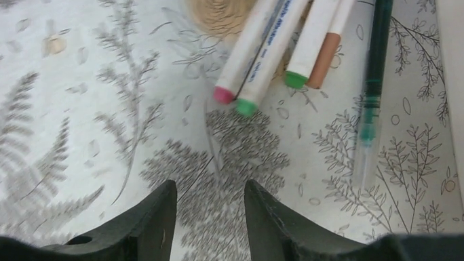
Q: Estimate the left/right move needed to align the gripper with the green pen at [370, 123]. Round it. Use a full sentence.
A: In the left-right direction, the green pen at [370, 123] is displaced from the claw by 10 cm to the right.
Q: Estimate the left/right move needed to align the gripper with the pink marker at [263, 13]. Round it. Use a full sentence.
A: In the left-right direction, the pink marker at [263, 13] is displaced from the claw by 3 cm to the right.
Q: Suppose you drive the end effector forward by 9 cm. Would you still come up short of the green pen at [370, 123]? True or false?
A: False.
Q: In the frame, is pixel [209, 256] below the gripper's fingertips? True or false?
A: True.
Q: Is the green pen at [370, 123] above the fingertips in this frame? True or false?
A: True.
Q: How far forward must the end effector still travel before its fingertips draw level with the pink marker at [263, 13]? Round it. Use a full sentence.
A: The forward distance from the fingertips along the tool axis to the pink marker at [263, 13] is 8 cm.
